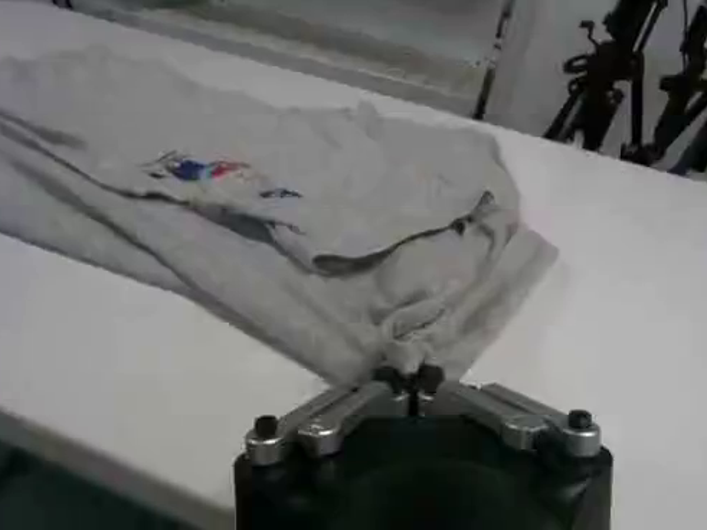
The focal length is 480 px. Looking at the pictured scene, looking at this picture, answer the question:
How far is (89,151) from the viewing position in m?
0.399

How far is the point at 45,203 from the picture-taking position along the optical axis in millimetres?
337

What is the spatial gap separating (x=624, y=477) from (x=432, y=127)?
437 mm

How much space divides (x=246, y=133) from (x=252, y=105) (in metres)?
0.083

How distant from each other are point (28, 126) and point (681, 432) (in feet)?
1.715

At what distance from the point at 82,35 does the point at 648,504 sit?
2.759 ft

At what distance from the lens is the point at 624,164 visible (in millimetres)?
581

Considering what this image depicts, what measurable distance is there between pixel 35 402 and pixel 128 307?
0.215ft

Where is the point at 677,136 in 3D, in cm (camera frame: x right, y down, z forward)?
(71.5, -28.5, 99.1)

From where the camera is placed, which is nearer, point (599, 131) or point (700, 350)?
point (700, 350)

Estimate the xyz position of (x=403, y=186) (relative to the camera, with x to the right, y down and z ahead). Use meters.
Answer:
(0.045, -0.069, 0.422)

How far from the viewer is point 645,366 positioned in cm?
27.6

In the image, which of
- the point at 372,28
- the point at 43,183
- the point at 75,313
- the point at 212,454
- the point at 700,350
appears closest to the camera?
the point at 212,454

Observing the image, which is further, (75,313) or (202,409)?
(75,313)

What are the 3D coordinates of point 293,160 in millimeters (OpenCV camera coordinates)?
(-53, -93, 436)

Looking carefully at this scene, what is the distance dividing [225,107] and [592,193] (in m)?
0.404

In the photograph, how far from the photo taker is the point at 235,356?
24.5 centimetres

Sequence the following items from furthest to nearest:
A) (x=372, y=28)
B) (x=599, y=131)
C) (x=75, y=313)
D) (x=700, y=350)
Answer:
(x=372, y=28), (x=599, y=131), (x=700, y=350), (x=75, y=313)

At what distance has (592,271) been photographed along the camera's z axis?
36.0 centimetres

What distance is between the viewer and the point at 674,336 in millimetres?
305

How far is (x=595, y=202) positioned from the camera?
18.55 inches

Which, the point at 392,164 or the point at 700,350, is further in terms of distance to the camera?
the point at 392,164

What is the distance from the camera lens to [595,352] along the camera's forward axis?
0.282 metres
